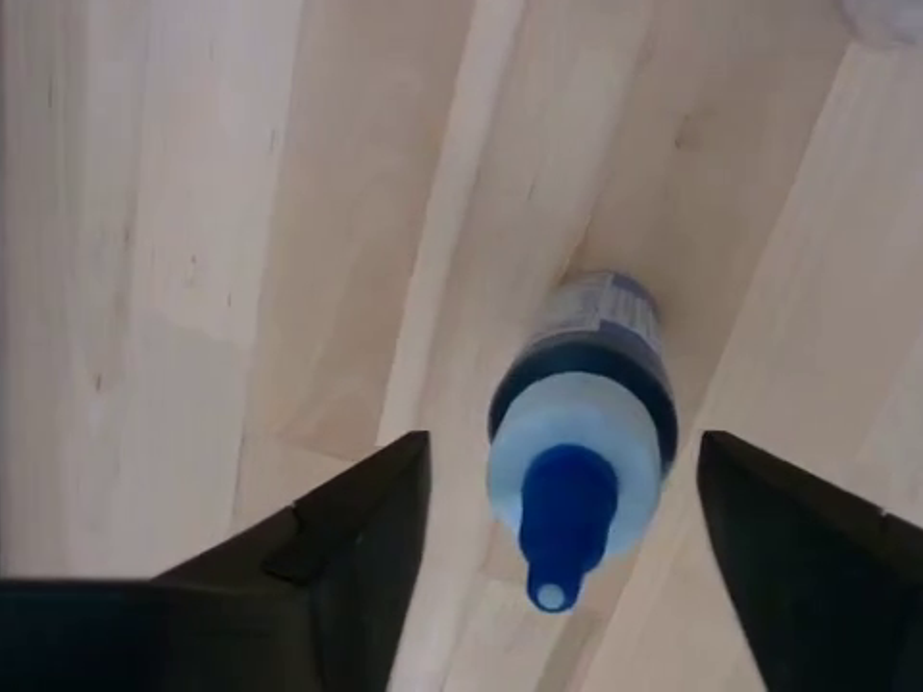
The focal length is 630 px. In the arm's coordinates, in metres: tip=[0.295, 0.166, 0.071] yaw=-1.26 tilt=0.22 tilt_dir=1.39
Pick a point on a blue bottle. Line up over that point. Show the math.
Blue bottle: pixel (581, 404)
Going straight down, the gripper lands at: (571, 461)
Error right in the picture ≈ 0.003 m
Error up in the picture ≈ 0.016 m
Picture right, in the arm's axes = (cos(yaw), sin(yaw)) = (cos(-1.26), sin(-1.26)) = (0.306, -0.952)
Picture up, in the arm's axes = (-sin(yaw), cos(yaw)) = (0.952, 0.306)
Move = error right × picture right + error up × picture up = 0.003 × (0.306, -0.952) + 0.016 × (0.952, 0.306) = (0.016, 0.002) m
New position = tip + move = (0.295, 0.166) + (0.016, 0.002) = (0.311, 0.168) m
Length of the move = √(0.016² + 0.002²) = 0.016 m
Already lined up (within 0.02 m)? 0.016 < 0.02, so yes
